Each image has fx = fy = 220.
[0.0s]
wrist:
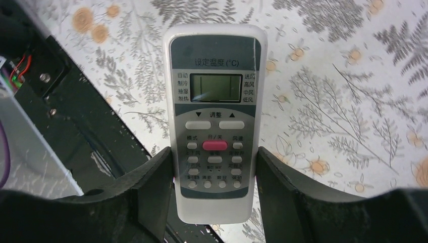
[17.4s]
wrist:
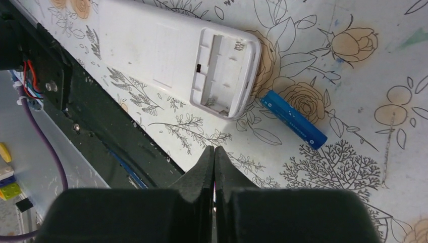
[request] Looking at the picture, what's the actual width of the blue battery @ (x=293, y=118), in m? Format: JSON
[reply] {"answer_m": 0.010}
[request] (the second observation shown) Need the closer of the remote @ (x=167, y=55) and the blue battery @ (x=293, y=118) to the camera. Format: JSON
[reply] {"answer": "blue battery"}
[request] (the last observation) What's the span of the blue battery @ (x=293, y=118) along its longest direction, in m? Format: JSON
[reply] {"answer_m": 0.042}
